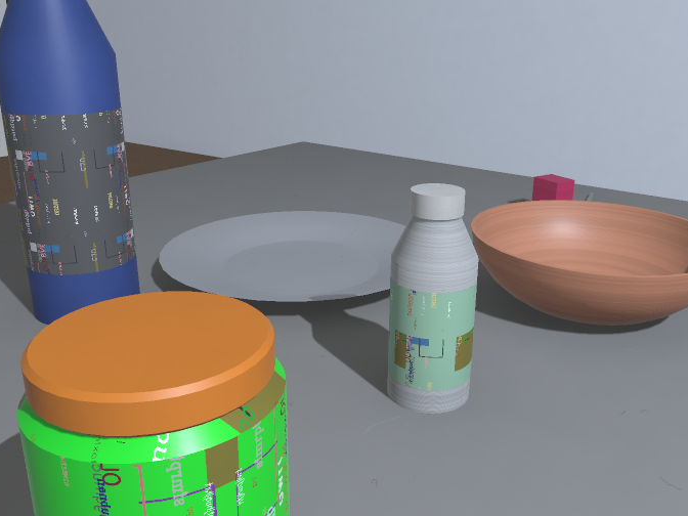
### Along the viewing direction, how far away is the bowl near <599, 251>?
60.9 cm

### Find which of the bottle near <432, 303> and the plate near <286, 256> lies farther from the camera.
the plate

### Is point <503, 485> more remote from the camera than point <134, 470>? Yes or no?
yes

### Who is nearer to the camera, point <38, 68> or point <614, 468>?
point <614, 468>

